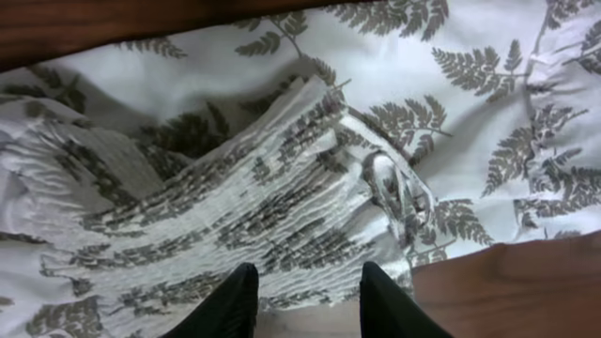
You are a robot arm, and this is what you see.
how far is it pixel column 104, row 44 to pixel column 321, row 274
Report lengths in millimeters. Format: JSON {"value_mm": 204}
From the camera's point of view, is pixel column 321, row 274 more than 400 millimetres away? Format: JSON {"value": false}
Compute the norm of the vector from pixel column 184, row 120 to pixel column 231, row 66. Report lengths in millimeters. Format: JSON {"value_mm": 48}
How far does the camera sit from pixel column 104, row 44? Report lengths in millimeters. Format: JSON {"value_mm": 194}
